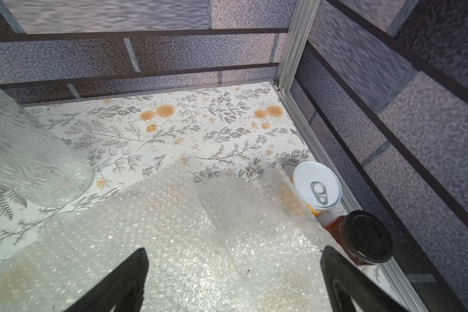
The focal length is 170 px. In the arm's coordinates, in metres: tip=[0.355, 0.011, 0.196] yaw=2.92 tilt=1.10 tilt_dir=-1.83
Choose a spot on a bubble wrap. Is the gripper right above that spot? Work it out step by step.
Bubble wrap: at (234, 255)
Going straight down, the gripper lands at: (223, 280)
Offset right in the image ≈ 0.016 m
Offset up in the image ≈ 0.029 m
Image right, in the arm's axes = (cos(yaw), sin(yaw)) = (cos(2.92), sin(2.92)) = (-0.976, 0.220)
Image up, in the arm's axes = (-sin(yaw), cos(yaw)) = (-0.220, -0.976)
Move = offset right · image right + offset up · image up = 0.016 · (-0.976, 0.220) + 0.029 · (-0.220, -0.976) = (-0.022, -0.025) m
New position = tip + move = (0.355, 0.011) + (-0.022, -0.025) = (0.333, -0.014) m
Length of the move = √((-0.022)² + (-0.025)²) = 0.033 m
Lined up (within 0.02 m)? 0.033 ≥ 0.02, so no
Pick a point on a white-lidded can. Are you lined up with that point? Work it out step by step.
White-lidded can: at (312, 177)
Going straight down, the gripper lands at: (223, 280)
Offset right in the image ≈ 0.133 m
Offset up in the image ≈ 0.124 m
Image right, in the arm's axes = (cos(yaw), sin(yaw)) = (cos(2.92), sin(2.92)) = (-0.976, 0.220)
Image up, in the arm's axes = (-sin(yaw), cos(yaw)) = (-0.220, -0.976)
Move = offset right · image right + offset up · image up = 0.133 · (-0.976, 0.220) + 0.124 · (-0.220, -0.976) = (-0.157, -0.092) m
New position = tip + move = (0.355, 0.011) + (-0.157, -0.092) = (0.198, -0.081) m
Length of the move = √((-0.157)² + (-0.092)²) = 0.182 m
Lined up (within 0.02 m)? 0.182 ≥ 0.02, so no
